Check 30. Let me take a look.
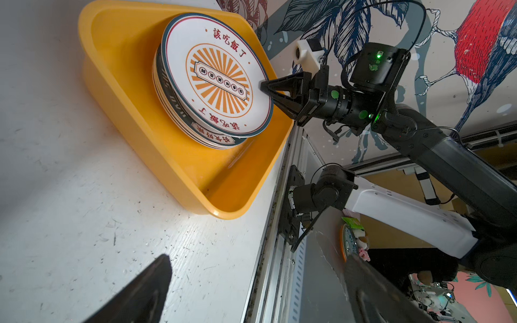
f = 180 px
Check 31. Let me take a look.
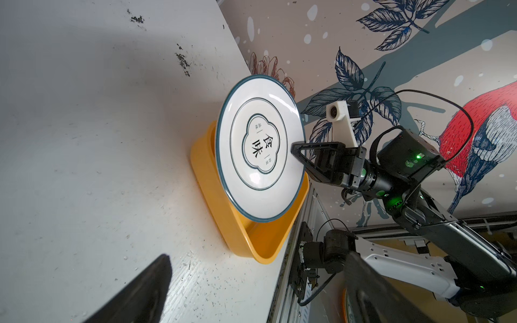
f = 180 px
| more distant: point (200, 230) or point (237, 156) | point (200, 230) |
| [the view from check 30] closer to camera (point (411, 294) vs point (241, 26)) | point (241, 26) |
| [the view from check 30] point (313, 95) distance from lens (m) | 0.283 |
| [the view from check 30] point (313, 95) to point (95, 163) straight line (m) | 0.287 |
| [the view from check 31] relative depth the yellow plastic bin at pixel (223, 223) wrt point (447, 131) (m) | -0.218 |
